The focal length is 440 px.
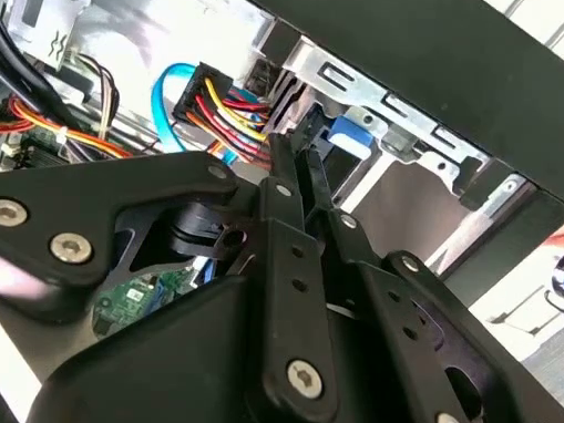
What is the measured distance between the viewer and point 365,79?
144 millimetres

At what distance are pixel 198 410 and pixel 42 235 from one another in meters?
0.037

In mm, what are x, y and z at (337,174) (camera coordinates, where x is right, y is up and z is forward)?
(23, 15, 182)

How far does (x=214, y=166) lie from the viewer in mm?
114

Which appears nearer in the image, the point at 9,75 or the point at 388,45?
the point at 388,45

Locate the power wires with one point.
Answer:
(229, 113)

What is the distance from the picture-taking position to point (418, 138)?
0.170 meters

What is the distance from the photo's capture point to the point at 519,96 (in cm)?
14.3

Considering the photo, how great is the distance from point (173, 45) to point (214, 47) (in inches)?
1.13

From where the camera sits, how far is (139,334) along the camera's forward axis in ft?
0.221

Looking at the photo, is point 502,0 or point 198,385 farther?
point 502,0

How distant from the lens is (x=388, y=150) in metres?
0.173

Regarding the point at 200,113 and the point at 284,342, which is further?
the point at 200,113

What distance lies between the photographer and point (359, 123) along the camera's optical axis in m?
0.164

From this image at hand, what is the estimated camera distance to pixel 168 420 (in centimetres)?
5.8

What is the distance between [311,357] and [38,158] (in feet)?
1.031

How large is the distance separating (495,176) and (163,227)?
12.3 cm

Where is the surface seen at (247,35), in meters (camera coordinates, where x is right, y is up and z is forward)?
(-0.011, 0.056, 0.138)
